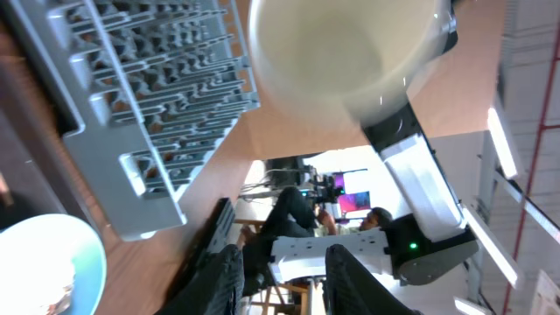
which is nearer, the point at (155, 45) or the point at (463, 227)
The point at (463, 227).
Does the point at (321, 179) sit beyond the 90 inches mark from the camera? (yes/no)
Yes.
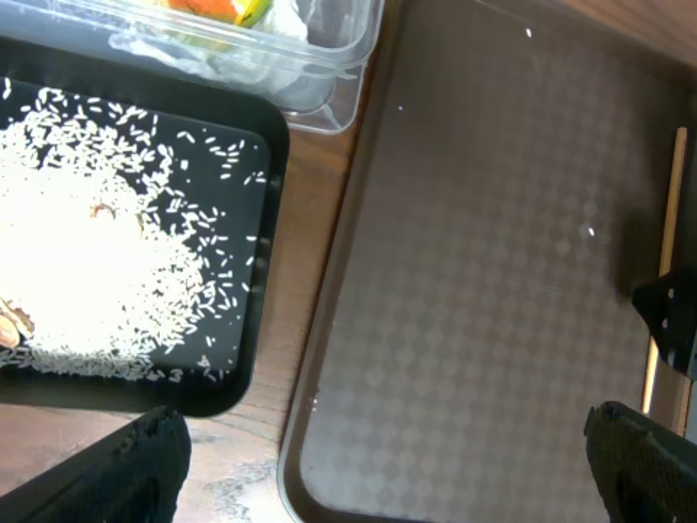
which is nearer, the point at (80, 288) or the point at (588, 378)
The point at (80, 288).
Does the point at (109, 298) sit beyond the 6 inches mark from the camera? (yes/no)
Yes.
